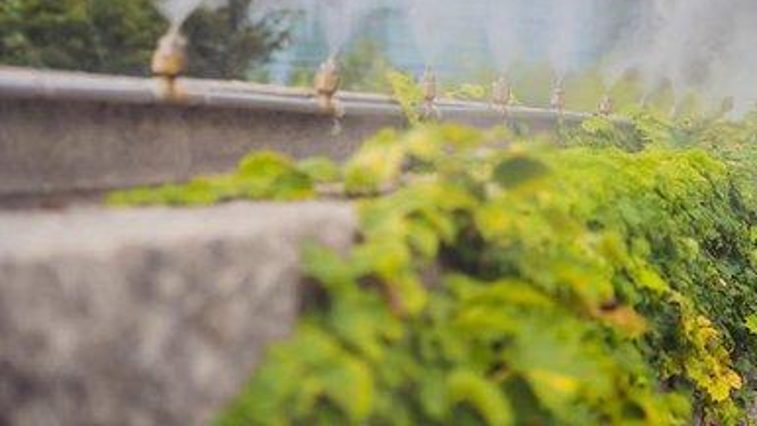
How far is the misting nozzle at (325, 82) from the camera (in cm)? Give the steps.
Endpoints: (328, 57), (331, 112)
Physical size ≈ 16.0 cm
Size in the image = sqrt((331 - 328)^2 + (112 - 57)^2) = 55 px
Focal length ≈ 1420 px
Depth = focal length * physical size / size in the image = 1420 * 16.0 / 55 = 413.1 cm
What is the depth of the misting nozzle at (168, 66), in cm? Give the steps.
Endpoints: (179, 26), (162, 96)
Physical size ≈ 16.3 cm
Size in the image = sqrt((179 - 162)^2 + (96 - 26)^2) = 72 px
Depth = focal length * physical size / size in the image = 1420 * 16.3 / 72 = 321.5 cm
